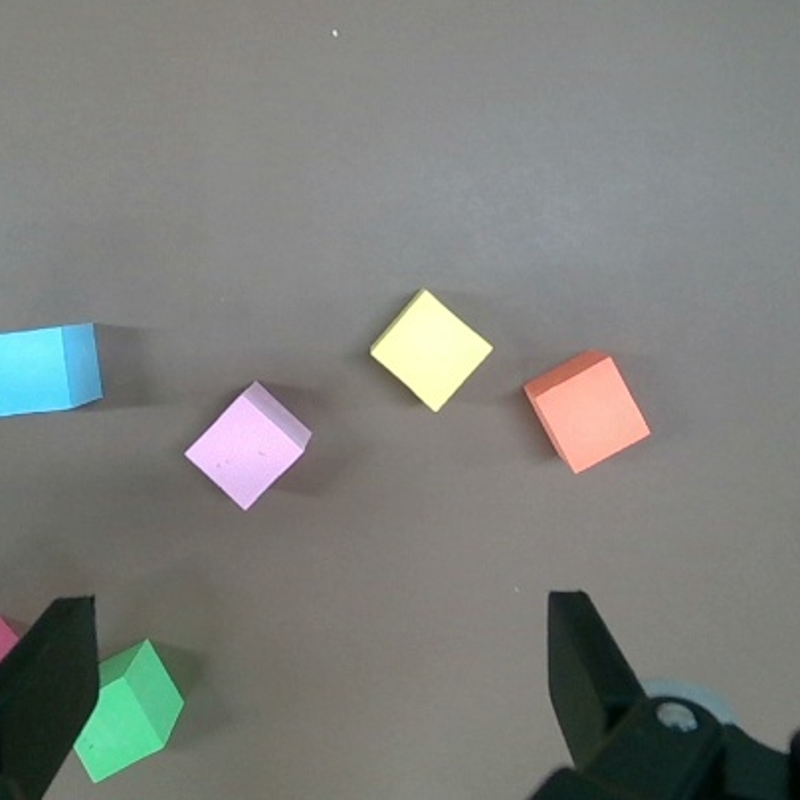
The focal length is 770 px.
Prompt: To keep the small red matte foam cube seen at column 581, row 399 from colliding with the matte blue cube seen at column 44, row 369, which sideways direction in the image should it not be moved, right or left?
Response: Left

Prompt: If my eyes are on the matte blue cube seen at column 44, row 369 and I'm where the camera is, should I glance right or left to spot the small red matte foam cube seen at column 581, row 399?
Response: Right

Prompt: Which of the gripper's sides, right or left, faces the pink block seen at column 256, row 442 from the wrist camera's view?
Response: Left

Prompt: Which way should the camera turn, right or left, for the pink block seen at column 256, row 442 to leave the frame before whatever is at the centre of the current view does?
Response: Right

